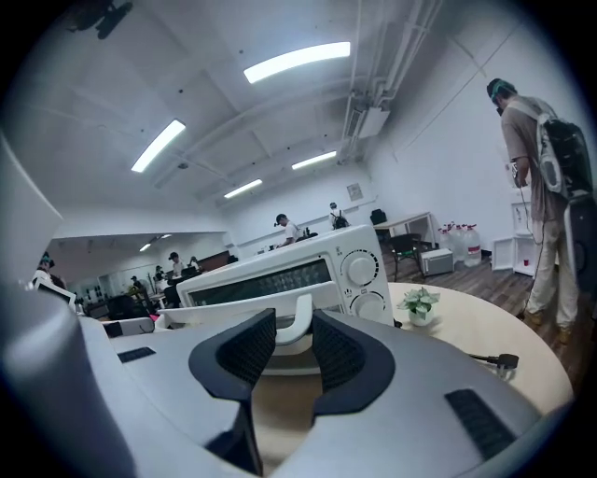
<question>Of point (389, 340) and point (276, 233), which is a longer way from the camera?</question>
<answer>point (276, 233)</answer>
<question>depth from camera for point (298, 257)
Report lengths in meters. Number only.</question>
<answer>0.20</answer>
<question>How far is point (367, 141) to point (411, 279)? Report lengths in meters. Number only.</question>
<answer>3.92</answer>
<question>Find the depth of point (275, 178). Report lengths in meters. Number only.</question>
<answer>4.54</answer>
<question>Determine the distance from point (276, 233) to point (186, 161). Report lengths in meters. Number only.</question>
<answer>3.38</answer>
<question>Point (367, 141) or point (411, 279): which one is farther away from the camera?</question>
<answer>point (367, 141)</answer>
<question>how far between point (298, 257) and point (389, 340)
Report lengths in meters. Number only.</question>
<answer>0.16</answer>
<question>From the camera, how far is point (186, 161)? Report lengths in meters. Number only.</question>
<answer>2.02</answer>
